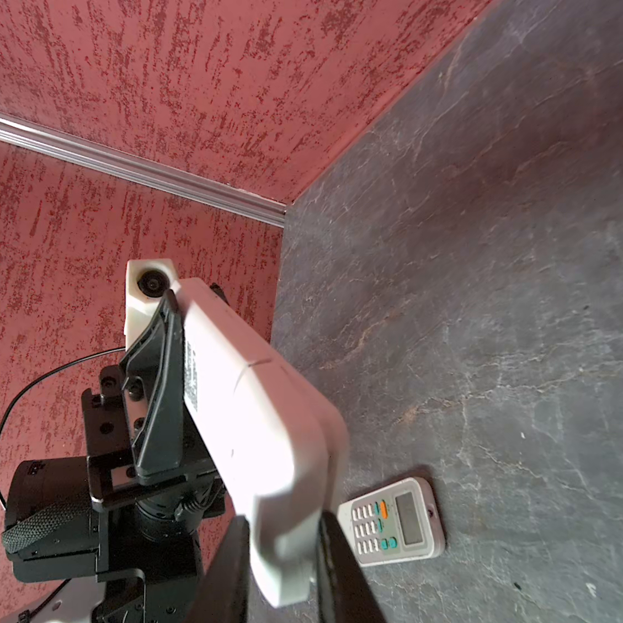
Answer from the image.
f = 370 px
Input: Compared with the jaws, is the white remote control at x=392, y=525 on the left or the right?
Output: Right.
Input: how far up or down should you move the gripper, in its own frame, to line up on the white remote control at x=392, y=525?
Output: 20.8cm down.
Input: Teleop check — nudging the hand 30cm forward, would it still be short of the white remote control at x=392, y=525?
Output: Nope.
